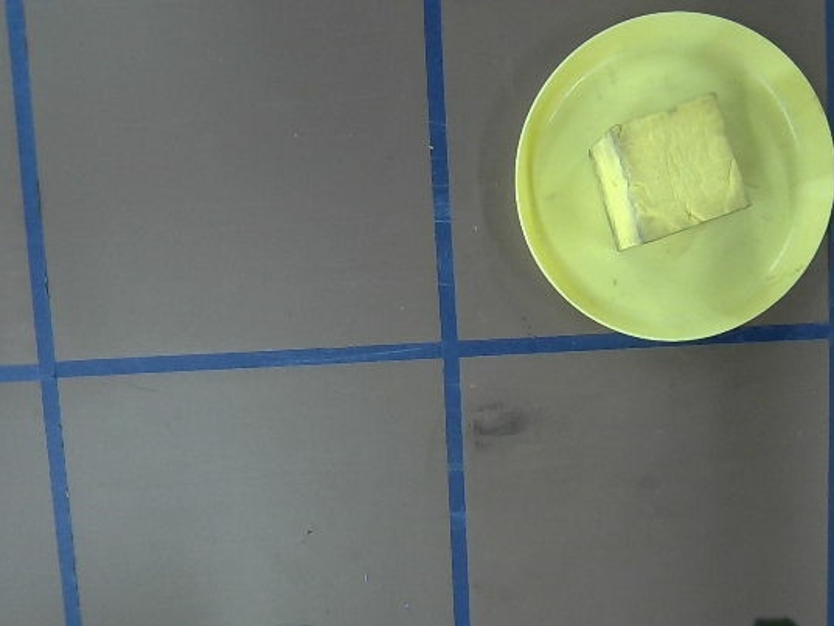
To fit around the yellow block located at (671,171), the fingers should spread 8cm.
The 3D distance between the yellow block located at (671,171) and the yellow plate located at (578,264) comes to 8cm.
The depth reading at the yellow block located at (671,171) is 37cm.
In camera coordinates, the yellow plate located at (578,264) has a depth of 43cm.
